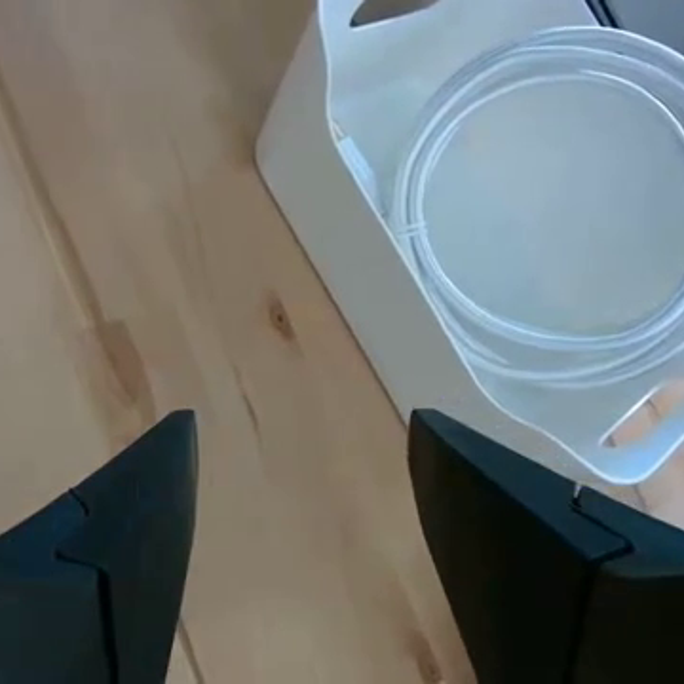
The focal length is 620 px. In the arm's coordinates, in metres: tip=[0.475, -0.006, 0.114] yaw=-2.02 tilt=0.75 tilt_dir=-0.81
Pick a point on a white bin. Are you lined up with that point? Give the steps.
White bin: pixel (567, 211)
Where the gripper would land if it went straight down: (179, 499)
Error right in the picture ≈ 0.179 m
Error up in the picture ≈ 0.138 m
Picture right, in the arm's axes = (cos(yaw), sin(yaw)) = (cos(-2.02), sin(-2.02)) = (-0.434, -0.901)
Picture up, in the arm's axes = (-sin(yaw), cos(yaw)) = (0.901, -0.434)
Move = error right × picture right + error up × picture up = 0.179 × (-0.434, -0.901) + 0.138 × (0.901, -0.434) = (0.047, -0.221) m
Goal = tip + move = (0.475, -0.006) + (0.047, -0.221) = (0.522, -0.227) m
Distance to move = √(0.047² + (-0.221)²) = 0.226 m
Lined up (within 0.02 m)? 0.226 ≥ 0.02, so no
